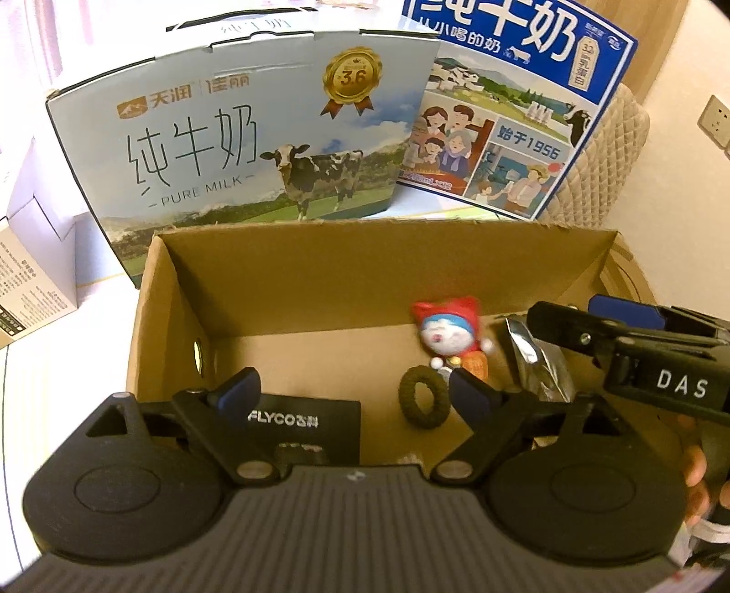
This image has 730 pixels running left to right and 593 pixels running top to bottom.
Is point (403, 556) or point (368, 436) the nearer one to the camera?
point (403, 556)

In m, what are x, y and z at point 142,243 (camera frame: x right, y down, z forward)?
(-0.171, -0.037, 0.232)

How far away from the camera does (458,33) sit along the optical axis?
0.233 metres

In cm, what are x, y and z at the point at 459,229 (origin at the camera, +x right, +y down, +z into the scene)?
(6.1, -3.6, 19.1)

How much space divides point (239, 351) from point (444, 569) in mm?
244

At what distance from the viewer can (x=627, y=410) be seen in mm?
201

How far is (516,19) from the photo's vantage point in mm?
205

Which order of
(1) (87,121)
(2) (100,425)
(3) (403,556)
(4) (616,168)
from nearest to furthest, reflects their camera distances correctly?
(3) (403,556)
(2) (100,425)
(1) (87,121)
(4) (616,168)

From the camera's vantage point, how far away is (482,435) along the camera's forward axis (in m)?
0.072

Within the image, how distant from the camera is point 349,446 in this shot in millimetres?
189

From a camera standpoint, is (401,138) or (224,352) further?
(401,138)

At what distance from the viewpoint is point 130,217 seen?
0.207 m

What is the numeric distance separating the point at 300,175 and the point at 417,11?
7.46 inches

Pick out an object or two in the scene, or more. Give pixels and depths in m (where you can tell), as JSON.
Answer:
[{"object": "open cardboard box", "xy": [365, 269], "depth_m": 0.211}, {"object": "white carton", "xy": [32, 269]}, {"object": "black FLYCO box", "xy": [301, 427], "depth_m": 0.191}, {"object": "brown hair tie", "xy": [424, 399]}, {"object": "silver foil pouch", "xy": [539, 361], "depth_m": 0.241}, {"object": "red-capped blue cat figurine", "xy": [450, 333], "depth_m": 0.238}]

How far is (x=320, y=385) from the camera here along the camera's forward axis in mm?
252

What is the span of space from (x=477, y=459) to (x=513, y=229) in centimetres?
17.1

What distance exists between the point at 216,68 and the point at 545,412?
226 mm

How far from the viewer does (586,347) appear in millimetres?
122
